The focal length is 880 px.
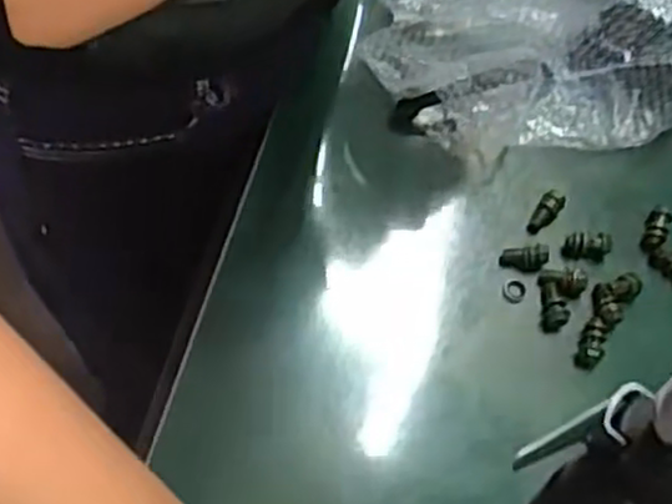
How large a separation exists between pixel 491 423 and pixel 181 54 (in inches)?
11.89

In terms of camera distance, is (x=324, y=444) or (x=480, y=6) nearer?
(x=324, y=444)

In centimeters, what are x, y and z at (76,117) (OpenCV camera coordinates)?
(-16.3, -8.4, 54.5)

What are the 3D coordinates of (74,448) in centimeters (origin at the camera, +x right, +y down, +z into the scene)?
(-10.5, 7.9, 34.4)

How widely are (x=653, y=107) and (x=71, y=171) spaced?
420 millimetres

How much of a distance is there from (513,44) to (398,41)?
0.266 feet

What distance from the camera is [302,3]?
0.548 metres

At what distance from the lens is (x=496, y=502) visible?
0.552m

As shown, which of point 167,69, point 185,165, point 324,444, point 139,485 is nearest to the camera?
point 139,485

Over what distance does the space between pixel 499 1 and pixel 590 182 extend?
147 millimetres

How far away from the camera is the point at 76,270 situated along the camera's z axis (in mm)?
669

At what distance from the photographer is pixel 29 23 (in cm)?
31.1

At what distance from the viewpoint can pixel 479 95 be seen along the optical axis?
0.640 meters

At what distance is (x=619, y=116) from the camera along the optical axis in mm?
666

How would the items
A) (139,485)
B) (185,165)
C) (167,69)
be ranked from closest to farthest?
(139,485) → (167,69) → (185,165)

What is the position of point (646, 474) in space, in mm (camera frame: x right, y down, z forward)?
(96, 69, 280)

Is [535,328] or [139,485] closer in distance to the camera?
[139,485]

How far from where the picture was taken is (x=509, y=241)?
0.622 m

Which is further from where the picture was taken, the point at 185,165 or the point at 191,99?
the point at 185,165

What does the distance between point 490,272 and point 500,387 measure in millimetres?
80

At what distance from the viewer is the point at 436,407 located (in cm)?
57.6

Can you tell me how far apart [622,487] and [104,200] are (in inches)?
17.80

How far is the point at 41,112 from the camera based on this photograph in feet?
1.767
